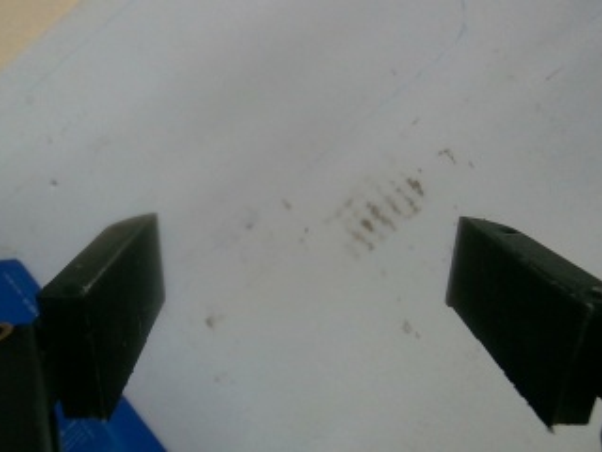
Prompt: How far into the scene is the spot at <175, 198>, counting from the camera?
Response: approx. 11.6in

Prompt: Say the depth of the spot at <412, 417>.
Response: approx. 12.1in

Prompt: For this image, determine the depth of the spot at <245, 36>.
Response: approx. 11.8in

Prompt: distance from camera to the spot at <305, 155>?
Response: approx. 11.9in

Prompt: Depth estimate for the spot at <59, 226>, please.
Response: approx. 11.3in

